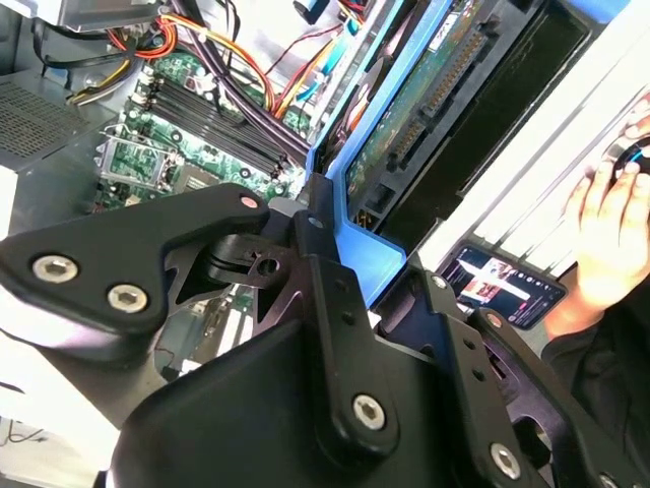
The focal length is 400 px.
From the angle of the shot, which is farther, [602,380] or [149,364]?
[602,380]

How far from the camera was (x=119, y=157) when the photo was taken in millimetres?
407

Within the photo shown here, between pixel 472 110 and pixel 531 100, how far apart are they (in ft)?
0.05

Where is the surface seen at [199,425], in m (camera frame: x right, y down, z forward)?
(-0.018, 0.026, 0.056)

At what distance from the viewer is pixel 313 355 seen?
74 mm

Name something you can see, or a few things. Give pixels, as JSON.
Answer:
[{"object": "disk", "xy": [420, 101]}]

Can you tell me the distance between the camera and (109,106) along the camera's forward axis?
1.288 feet

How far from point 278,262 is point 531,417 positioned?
7.4 cm

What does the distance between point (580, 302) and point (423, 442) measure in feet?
1.80

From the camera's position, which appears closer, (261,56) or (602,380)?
(261,56)

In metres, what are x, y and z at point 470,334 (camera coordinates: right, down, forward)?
(0.036, 0.023, 0.099)

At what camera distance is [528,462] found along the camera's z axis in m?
0.07

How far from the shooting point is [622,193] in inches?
15.25

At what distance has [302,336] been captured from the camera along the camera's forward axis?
81mm

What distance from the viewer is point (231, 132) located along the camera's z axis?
388 millimetres

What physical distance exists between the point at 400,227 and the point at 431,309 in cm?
3.5

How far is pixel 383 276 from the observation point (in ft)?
0.43

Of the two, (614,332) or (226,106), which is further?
(614,332)
